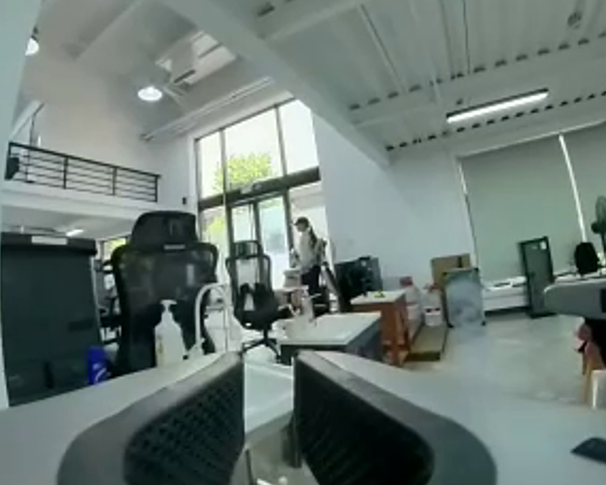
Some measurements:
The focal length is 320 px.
How far away does the white table at <322, 337> sit from the point where this was shot? Reply in plain English.
=> The photo places the white table at <322, 337> at a depth of 5.6 feet.
the depth at point <551, 137>? Reply in plain English.
=> The photo places point <551, 137> at a depth of 14.7 feet.
Is point <390, 9> further away from the camera than point <415, 105>?
=> No.
Identify the one closer to the camera: point <309, 226> or point <356, 166>. Reply in plain English.
=> Looking at point <309, 226> and point <356, 166>, what sits nearer the lens is point <309, 226>.
I'd like to know the distance between point <356, 166> and the white table at <322, 337>. Reply in plain English.
=> The white table at <322, 337> lies at a distance from point <356, 166> of about 14.8 feet.
Depth reading at point <186, 147>? Reply in plain English.
=> The z-distance from the camera to point <186, 147> is 24.7 feet.
